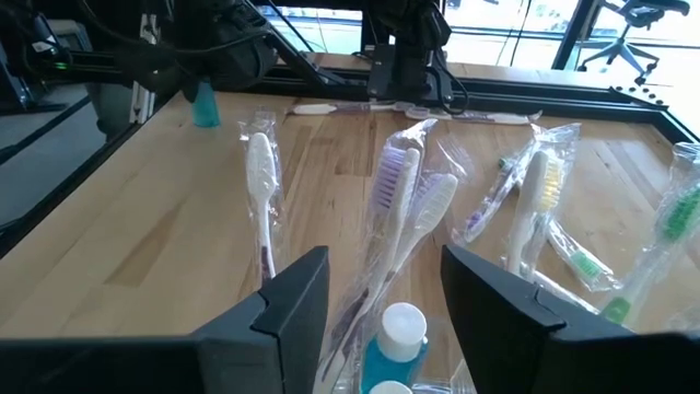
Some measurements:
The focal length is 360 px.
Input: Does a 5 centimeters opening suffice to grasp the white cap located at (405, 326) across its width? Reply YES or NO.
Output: YES
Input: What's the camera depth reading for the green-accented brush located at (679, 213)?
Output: 15.5 centimeters
